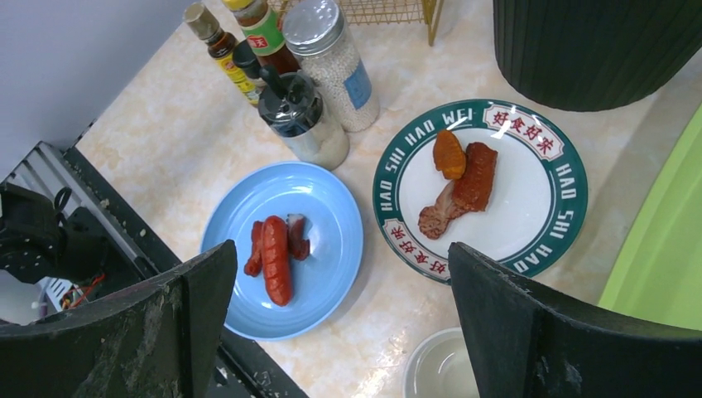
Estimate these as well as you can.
Question: distance left right from fingers to the gold cap at (198, 16)? No need to be exact.
Answer: 15 cm to the left, more or less.

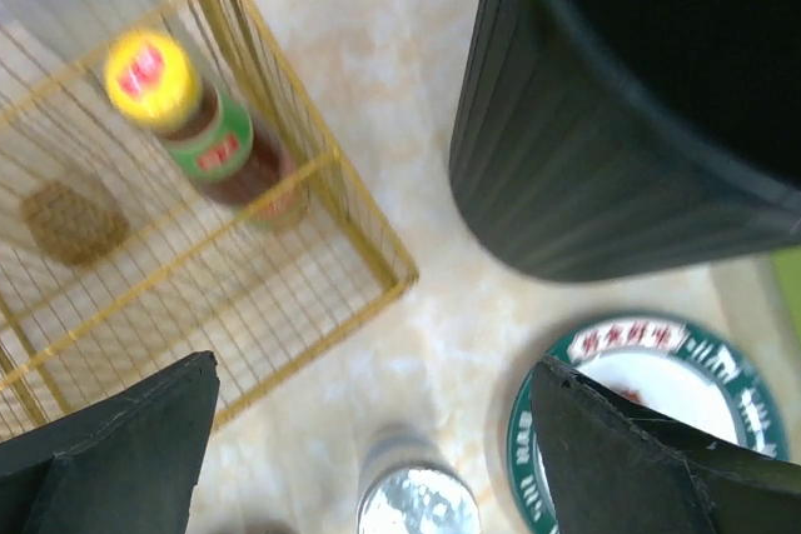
Question: distance left right from fingers to the yellow-capped bottle at (228, 153)? No need to be exact.
Answer: 6 cm to the left, more or less.

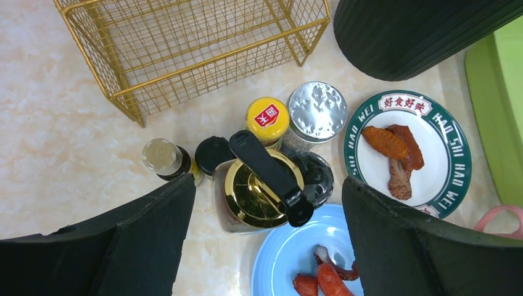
Question: distance left right from fingers to the silver-lidded jar at (316, 104)? No need to be exact.
Answer: 5 cm to the right, more or less.

